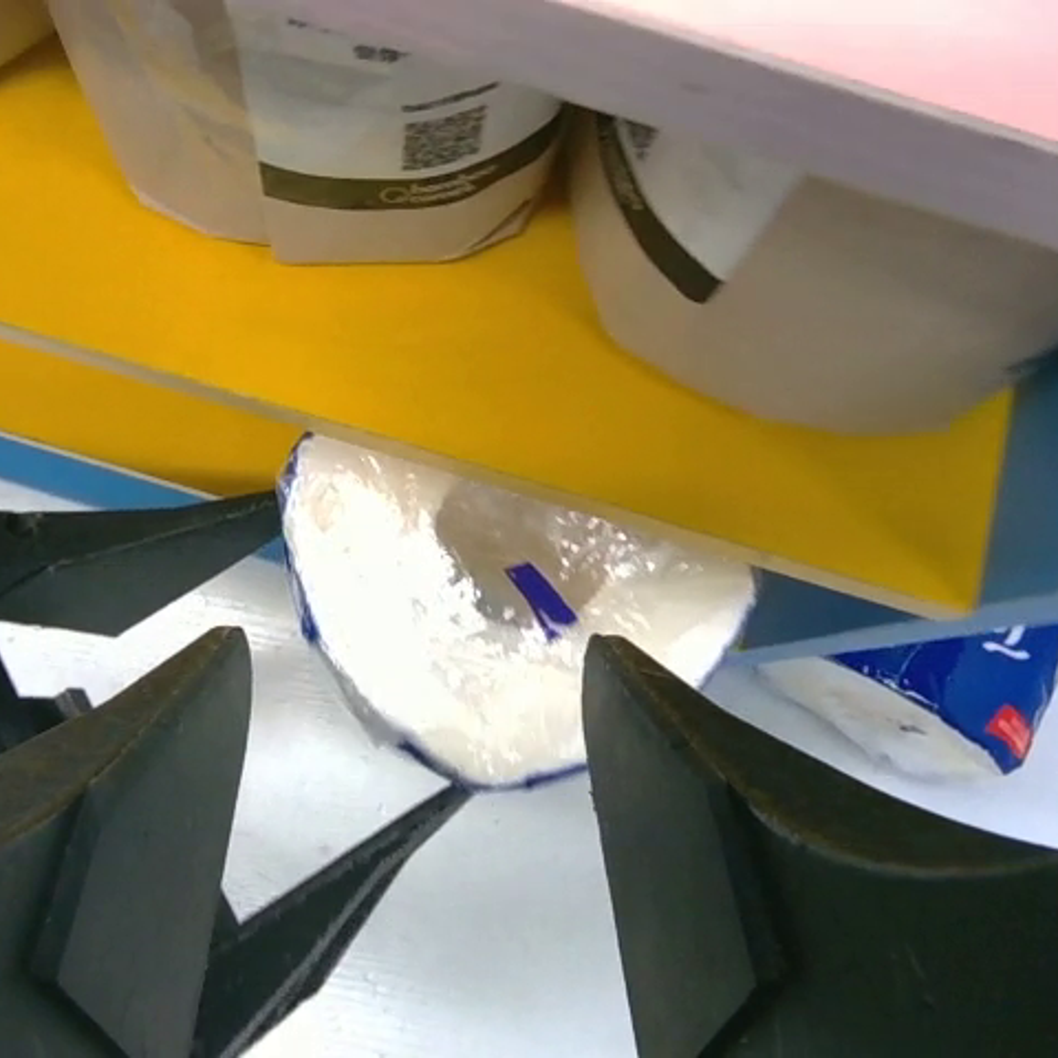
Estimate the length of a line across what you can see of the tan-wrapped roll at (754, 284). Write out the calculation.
Physical size ≈ 8.8 cm
Edge pixels: (575, 227), (1022, 370)
Size in the image = √((1022 − 575)² + (370 − 227)²) = 469 px
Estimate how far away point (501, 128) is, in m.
0.17
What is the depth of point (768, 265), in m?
0.15
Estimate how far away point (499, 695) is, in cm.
20.7
